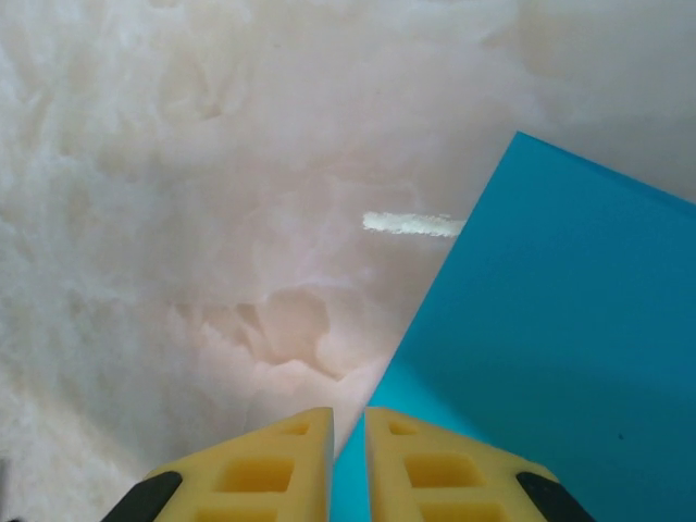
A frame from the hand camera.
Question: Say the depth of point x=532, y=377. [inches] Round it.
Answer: approximately 4 inches

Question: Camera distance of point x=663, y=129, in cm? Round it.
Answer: approximately 8 centimeters

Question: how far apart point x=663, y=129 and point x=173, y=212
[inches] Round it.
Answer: approximately 6 inches

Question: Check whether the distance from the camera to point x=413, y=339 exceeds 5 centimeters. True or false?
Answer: true

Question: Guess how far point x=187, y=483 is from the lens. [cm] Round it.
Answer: approximately 6 centimeters

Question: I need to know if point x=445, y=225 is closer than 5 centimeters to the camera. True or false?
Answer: false

